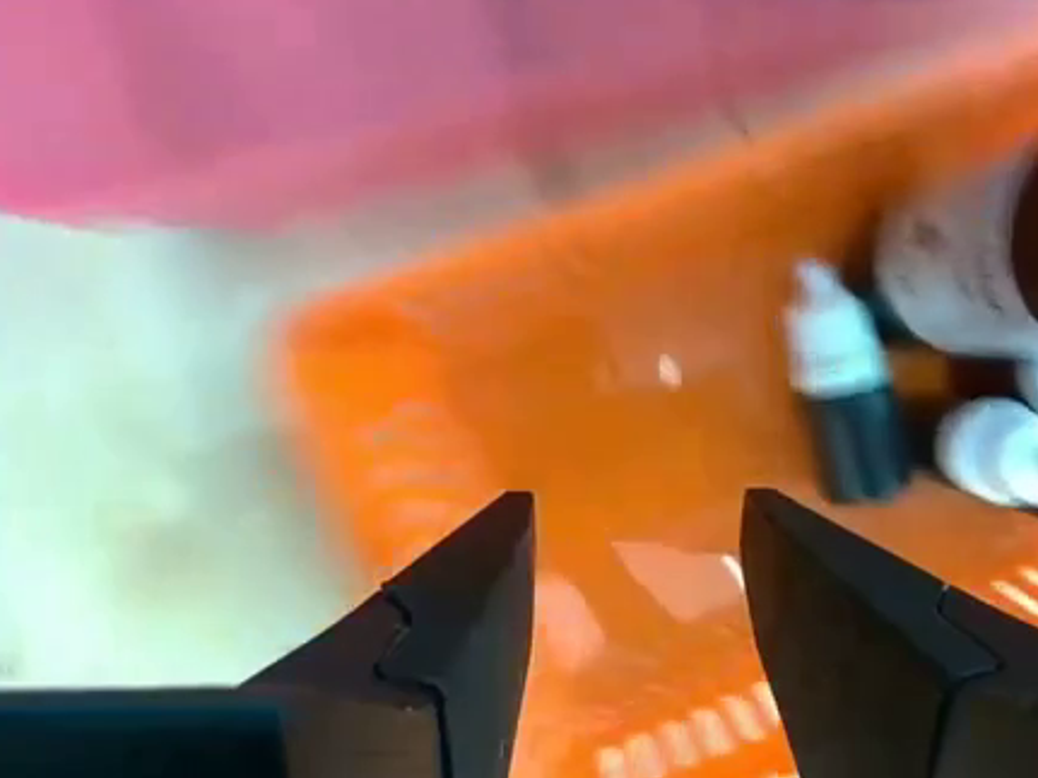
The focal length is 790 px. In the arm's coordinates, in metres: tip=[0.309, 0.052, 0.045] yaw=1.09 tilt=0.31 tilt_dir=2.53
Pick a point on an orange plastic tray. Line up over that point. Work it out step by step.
Orange plastic tray: at (538, 427)
Spot straight below the gripper: (620, 472)
Error right in the image: about -0.017 m
Error up in the image: about 0.010 m
Image right, in the arm's axes = (cos(yaw), sin(yaw)) = (cos(1.09), sin(1.09)) = (0.462, 0.887)
Image up, in the arm's axes = (-sin(yaw), cos(yaw)) = (-0.887, 0.462)
Move = error right * image right + error up * image up = -0.017 * (0.462, 0.887) + 0.010 * (-0.887, 0.462) = (-0.017, -0.010) m
New position = tip + move = (0.309, 0.052) + (-0.017, -0.010) = (0.292, 0.042) m
Distance to move = sqrt((-0.017)^2 + (-0.010)^2) = 0.01972 m
Lined up before the move (within 0.02 m)? 0.01972 < 0.02, so yes
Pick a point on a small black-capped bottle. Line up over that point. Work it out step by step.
Small black-capped bottle: at (839, 401)
Spot straight below the gripper: (620, 472)
Error right in the image: about 0.041 m
Error up in the image: about 0.016 m
Image right, in the arm's axes = (cos(yaw), sin(yaw)) = (cos(1.09), sin(1.09)) = (0.462, 0.887)
Image up, in the arm's axes = (-sin(yaw), cos(yaw)) = (-0.887, 0.462)
Move = error right * image right + error up * image up = 0.041 * (0.462, 0.887) + 0.016 * (-0.887, 0.462) = (0.005, 0.044) m
New position = tip + move = (0.309, 0.052) + (0.005, 0.044) = (0.314, 0.096) m
Distance to move = sqrt(0.005^2 + 0.044^2) = 0.044 m
Lined up before the move (within 0.02 m)? 0.044 >= 0.02, so no
